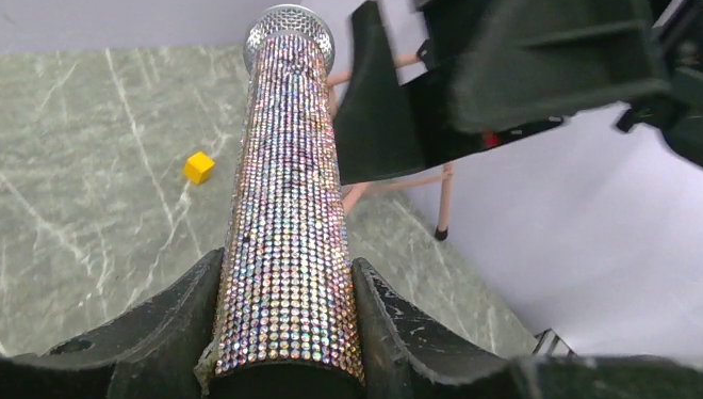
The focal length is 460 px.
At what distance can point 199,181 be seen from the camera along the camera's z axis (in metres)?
0.560

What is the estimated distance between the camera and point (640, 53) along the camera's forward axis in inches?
6.56

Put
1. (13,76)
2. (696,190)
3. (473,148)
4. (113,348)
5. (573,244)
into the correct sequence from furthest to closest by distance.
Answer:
(573,244)
(696,190)
(13,76)
(473,148)
(113,348)

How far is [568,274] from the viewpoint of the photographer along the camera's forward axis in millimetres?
720

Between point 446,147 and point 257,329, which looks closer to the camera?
point 257,329

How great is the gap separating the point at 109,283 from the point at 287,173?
0.367 metres

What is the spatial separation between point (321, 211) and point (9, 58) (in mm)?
594

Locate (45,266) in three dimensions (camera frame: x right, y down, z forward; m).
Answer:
(-0.283, 0.061, 0.399)

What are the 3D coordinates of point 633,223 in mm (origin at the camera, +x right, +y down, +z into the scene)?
(380, 33, 652)

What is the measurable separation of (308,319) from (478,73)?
9.4cm

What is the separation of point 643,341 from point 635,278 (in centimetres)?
9.7

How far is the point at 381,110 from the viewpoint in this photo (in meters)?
0.239

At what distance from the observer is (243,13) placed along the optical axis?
2.547 ft

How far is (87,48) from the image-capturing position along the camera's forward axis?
0.607 m

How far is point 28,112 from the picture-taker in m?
0.492

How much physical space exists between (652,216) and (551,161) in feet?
0.468

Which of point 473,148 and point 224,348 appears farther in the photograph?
point 473,148

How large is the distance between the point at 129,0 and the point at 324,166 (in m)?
0.604

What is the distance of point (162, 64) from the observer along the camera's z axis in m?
0.671

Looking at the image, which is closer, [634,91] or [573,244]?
[634,91]

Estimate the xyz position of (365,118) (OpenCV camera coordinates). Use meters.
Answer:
(0.007, -0.040, 0.231)

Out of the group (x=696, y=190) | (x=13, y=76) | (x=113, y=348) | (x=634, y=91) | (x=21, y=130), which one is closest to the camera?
(x=113, y=348)

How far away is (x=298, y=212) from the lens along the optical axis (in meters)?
0.127
